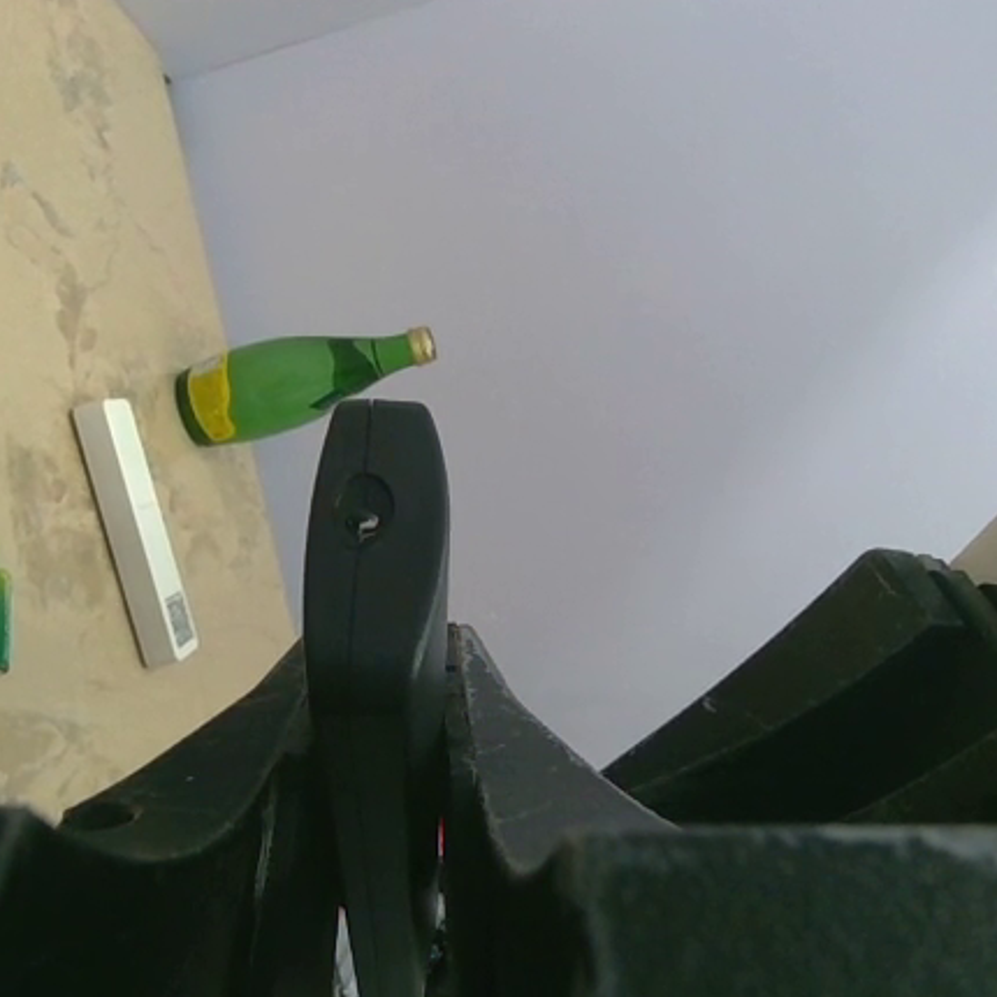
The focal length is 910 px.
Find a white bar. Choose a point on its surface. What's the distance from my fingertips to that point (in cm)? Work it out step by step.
Where the fingertips would meet: at (396, 641), depth ≈ 14.8 cm
White bar: at (110, 437), depth ≈ 48.2 cm
Forward = object depth − fingertip depth = 48.2 − 14.8 = 33.4 cm
Right of the fingertips ≈ -17.2 cm
Down from the fingertips ≈ -5.4 cm
Total distance = √(forward² + right² + down²) = √(33.4² + (-17.2)² + (-5.4)²) = 38.0 cm
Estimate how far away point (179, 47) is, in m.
0.823
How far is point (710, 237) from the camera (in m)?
0.812
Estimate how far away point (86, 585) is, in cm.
45.6
